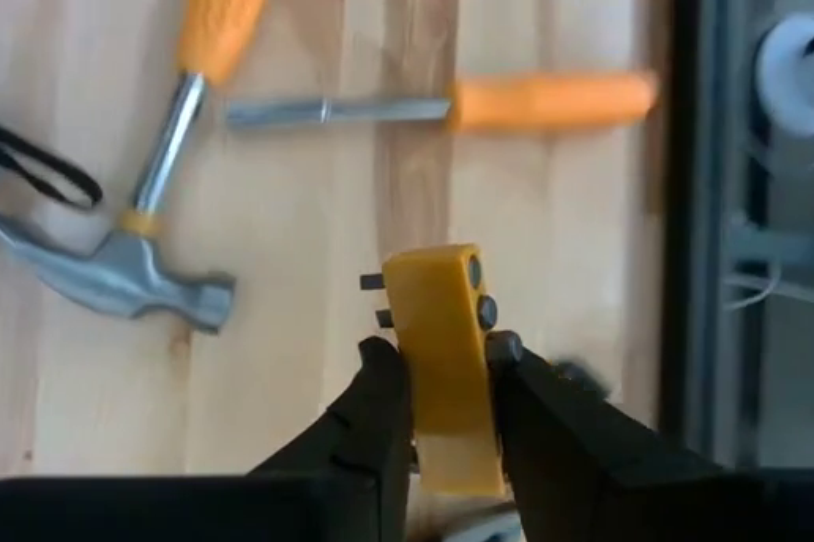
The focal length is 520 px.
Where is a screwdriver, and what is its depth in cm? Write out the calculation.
Location: (540, 101)
Opposite edges: (227, 111), (655, 99)
Size in the image = √((655 - 227)² + (111 - 99)²) = 428 px
True size ≈ 17.0 cm
Depth = focal length × true size / size in the image = 520 × 17.0 / 428 = 20.7 cm
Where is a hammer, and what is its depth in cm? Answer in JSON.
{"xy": [115, 281], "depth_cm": 15.8}
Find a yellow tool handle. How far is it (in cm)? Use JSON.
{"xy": [218, 32], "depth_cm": 16.8}
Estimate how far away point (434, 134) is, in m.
0.204
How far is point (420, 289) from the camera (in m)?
0.091
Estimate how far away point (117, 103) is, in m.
0.172
